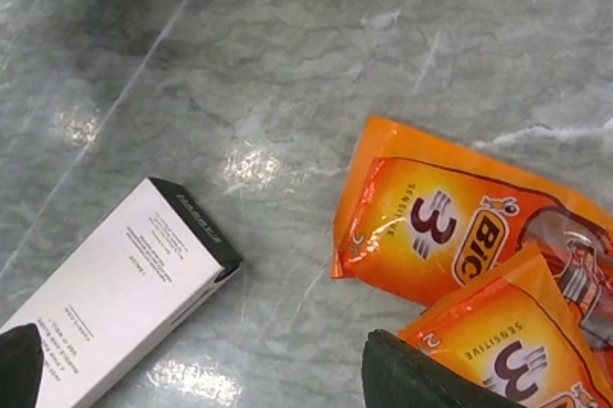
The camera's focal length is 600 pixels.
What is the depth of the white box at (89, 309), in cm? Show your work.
Real span ≈ 5.9 cm
Endpoints: (54, 271), (137, 361)
Span in the image = √((137 − 54)² + (361 − 271)²) = 122 px
Distance from the camera = focal length × real span / span in the image = 600 × 5.9 / 122 = 29.0 cm
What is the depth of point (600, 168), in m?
0.245
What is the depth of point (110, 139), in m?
0.321
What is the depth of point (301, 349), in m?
0.286
